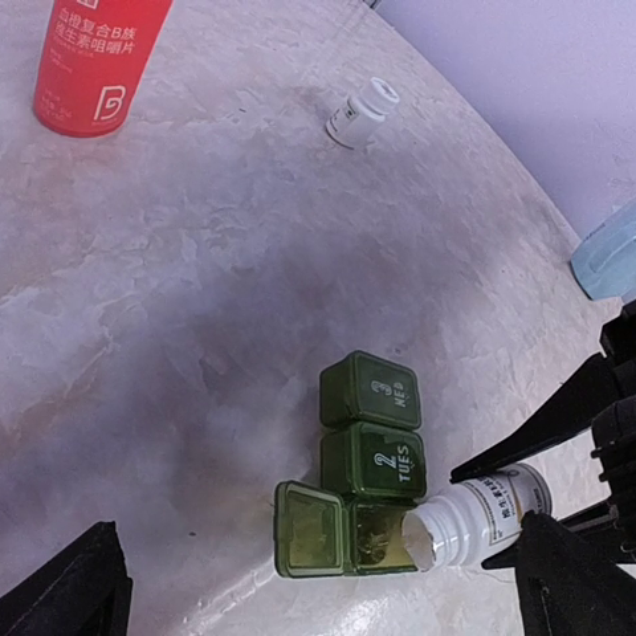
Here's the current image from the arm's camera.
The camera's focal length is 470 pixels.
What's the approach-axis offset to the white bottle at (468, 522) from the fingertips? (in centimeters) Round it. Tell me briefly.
Close to 4 centimeters.
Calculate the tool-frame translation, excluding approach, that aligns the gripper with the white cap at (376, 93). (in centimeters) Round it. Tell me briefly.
Shift 4 centimeters right and 10 centimeters up.
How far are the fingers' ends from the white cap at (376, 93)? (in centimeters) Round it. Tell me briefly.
I'd put it at 28 centimeters.
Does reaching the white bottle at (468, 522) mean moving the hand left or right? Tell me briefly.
The white bottle at (468, 522)? right.
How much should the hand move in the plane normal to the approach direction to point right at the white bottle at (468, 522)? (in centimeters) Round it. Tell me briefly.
The gripper should go 5 centimeters right and 4 centimeters down.
